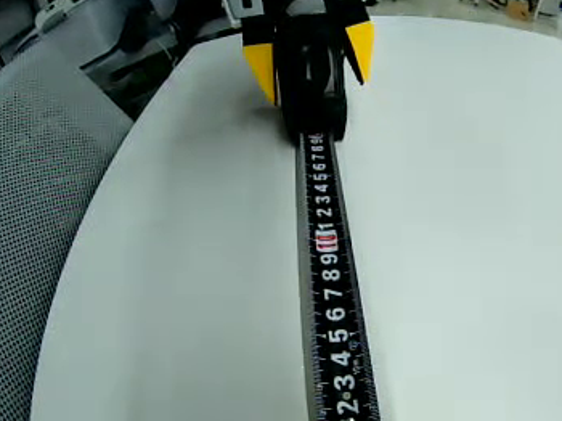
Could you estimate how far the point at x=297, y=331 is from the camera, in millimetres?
approximately 145 millimetres
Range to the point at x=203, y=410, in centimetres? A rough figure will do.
approximately 13 centimetres
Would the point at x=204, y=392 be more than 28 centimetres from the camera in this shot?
no
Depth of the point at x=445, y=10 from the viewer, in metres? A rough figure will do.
approximately 2.63 metres
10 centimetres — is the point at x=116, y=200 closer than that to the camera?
no
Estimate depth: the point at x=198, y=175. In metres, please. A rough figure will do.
approximately 0.24 metres
